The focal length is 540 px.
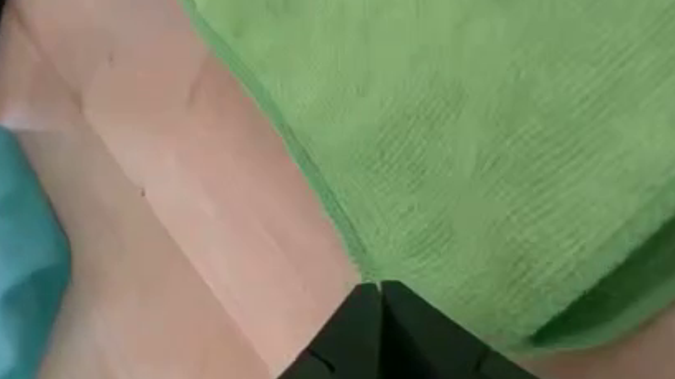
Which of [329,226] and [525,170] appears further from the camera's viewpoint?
[329,226]

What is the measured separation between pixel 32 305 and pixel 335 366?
0.264 meters

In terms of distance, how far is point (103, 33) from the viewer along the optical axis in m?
0.288

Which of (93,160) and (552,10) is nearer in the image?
(552,10)

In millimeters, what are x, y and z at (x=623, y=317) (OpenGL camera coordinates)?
(54, -24, -102)

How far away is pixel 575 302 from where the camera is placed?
106mm

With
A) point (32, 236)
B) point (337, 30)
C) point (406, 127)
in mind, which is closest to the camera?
point (406, 127)

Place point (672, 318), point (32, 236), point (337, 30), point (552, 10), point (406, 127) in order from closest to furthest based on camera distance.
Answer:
point (672, 318)
point (552, 10)
point (406, 127)
point (337, 30)
point (32, 236)

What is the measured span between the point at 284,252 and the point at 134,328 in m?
0.102

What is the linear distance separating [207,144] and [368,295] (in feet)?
0.427

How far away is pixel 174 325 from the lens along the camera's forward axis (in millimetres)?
209

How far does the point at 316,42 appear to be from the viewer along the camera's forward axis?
0.558 feet

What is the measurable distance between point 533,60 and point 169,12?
6.95 inches

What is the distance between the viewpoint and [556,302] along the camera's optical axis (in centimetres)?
10.8

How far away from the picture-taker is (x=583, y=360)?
0.107 m

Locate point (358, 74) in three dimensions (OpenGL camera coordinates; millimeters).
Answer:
(6, 33, -156)

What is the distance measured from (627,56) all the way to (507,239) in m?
0.044

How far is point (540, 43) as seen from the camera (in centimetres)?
12.1

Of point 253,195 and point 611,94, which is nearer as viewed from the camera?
point 611,94

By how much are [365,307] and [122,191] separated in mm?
195

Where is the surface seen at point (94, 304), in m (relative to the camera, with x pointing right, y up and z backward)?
(-0.121, -0.057, -0.259)

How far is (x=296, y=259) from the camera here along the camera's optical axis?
6.55 inches

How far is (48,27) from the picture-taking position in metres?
0.349
